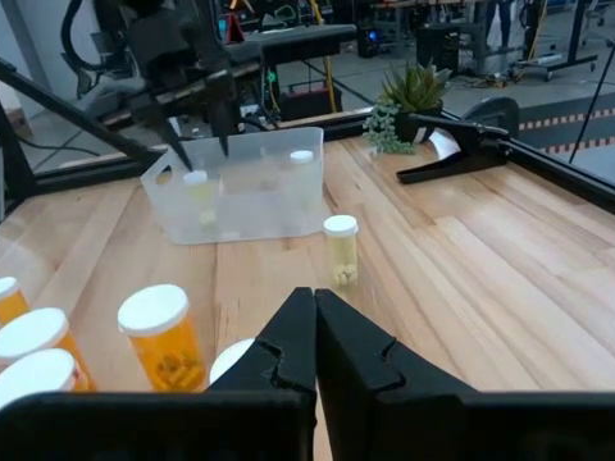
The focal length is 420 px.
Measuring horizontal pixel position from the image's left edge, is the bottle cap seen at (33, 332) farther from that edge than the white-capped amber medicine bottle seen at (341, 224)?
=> No
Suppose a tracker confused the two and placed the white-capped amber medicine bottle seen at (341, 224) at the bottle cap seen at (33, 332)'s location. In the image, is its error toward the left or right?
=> Left
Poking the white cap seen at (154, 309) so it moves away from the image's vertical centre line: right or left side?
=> Right
